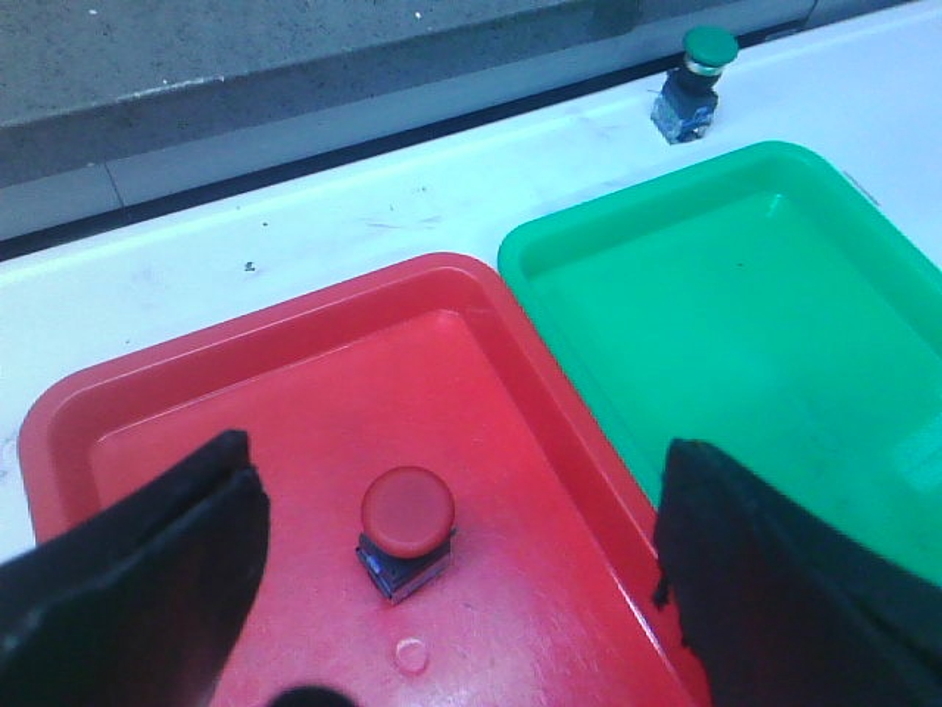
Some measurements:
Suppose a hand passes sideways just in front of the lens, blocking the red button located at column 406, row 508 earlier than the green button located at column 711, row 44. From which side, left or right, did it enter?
Left
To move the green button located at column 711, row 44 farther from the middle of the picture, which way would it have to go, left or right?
Right
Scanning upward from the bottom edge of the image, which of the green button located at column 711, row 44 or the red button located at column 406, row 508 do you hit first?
The red button
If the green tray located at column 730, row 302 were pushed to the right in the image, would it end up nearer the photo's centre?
No
